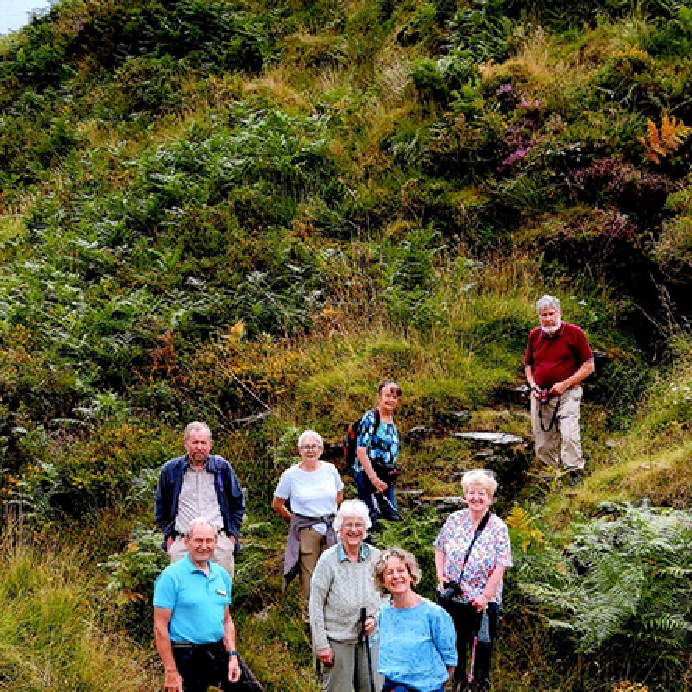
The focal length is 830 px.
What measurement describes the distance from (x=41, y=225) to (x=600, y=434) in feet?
32.0

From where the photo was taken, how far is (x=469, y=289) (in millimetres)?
9880

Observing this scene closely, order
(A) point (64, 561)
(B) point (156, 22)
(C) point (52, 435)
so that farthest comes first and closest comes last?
(B) point (156, 22)
(C) point (52, 435)
(A) point (64, 561)

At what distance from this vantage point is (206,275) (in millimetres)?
11056

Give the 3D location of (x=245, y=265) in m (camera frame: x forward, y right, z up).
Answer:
(10.98, -1.33, 1.06)

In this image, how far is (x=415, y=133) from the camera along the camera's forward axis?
12.5 m

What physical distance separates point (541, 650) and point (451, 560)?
0.98 metres

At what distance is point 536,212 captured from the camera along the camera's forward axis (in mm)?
10878

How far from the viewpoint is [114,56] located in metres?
18.5

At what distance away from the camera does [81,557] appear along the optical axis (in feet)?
23.7

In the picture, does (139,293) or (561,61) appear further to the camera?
(561,61)

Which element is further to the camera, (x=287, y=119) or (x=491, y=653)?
(x=287, y=119)

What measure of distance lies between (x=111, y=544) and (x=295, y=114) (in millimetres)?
9071

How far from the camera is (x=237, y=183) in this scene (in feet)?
41.2

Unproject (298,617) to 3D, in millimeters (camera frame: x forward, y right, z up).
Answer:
(6896, -395, -2247)

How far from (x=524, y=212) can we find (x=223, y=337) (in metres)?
4.28

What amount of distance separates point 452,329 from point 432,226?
2387 mm

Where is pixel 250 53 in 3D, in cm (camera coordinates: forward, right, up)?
(1709, -198, 601)

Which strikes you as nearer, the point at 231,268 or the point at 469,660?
the point at 469,660

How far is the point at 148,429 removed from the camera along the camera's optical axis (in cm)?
864

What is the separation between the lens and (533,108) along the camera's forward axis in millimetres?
11939

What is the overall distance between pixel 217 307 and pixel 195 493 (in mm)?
4229

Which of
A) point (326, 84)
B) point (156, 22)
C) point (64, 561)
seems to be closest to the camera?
point (64, 561)
